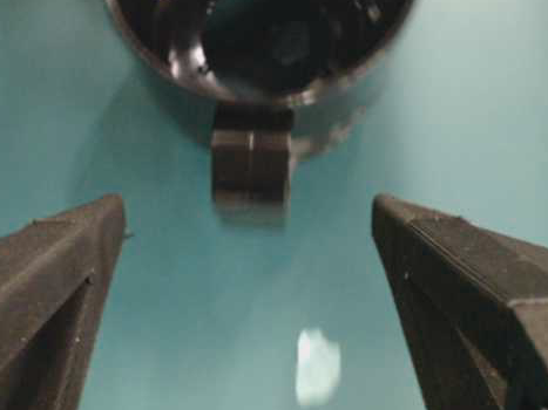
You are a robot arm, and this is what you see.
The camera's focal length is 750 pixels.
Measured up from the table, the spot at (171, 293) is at 0.000 meters.
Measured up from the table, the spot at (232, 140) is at 0.064 meters.
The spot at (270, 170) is 0.064 meters above the table.
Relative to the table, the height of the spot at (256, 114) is 0.062 meters.
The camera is 0.214 meters above the table.
